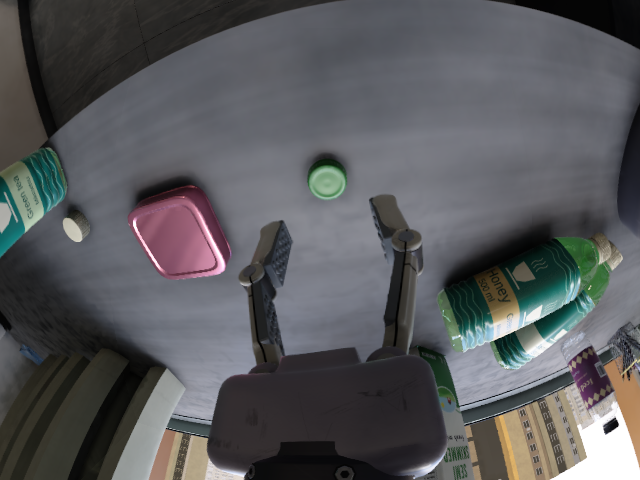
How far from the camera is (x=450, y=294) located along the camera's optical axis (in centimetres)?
22.5

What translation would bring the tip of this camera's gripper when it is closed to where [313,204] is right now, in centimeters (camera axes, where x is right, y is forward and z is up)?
(-0.9, 6.6, 2.4)

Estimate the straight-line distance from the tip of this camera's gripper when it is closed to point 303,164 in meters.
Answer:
0.07

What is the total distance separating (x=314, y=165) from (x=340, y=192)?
25mm

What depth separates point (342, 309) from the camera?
26.2 centimetres

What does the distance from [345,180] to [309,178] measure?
0.02m

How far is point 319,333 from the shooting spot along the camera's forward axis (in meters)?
0.29

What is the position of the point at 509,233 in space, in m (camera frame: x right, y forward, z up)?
(0.173, 0.205, 0.006)

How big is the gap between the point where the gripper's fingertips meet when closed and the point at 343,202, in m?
0.07

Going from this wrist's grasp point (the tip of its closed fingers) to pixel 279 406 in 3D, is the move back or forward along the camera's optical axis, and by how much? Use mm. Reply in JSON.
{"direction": "back", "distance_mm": 79}

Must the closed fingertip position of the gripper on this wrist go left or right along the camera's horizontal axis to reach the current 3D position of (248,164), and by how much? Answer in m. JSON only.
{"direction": "left", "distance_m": 0.054}

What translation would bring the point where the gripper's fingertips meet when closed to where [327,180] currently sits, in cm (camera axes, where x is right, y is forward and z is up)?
(0.0, 4.3, 3.7)

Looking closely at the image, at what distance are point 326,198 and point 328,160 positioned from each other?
2.6cm

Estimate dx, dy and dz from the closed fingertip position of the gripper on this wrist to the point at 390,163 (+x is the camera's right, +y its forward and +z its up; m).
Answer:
(0.044, 0.046, 0.050)

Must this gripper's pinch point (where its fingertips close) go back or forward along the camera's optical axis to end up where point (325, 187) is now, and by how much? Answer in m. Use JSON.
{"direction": "forward", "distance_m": 0.046}

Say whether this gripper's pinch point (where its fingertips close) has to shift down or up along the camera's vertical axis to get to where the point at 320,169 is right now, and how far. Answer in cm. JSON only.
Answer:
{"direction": "up", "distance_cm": 4.3}

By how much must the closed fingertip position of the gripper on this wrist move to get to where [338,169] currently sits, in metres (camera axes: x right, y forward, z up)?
(0.007, 0.039, 0.043)

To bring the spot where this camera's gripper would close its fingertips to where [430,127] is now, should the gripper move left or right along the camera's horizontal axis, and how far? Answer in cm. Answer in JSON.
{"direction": "right", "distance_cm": 6.9}

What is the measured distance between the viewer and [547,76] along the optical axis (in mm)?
123

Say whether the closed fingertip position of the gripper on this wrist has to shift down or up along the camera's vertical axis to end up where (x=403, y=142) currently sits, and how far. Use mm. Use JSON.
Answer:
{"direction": "up", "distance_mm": 63}
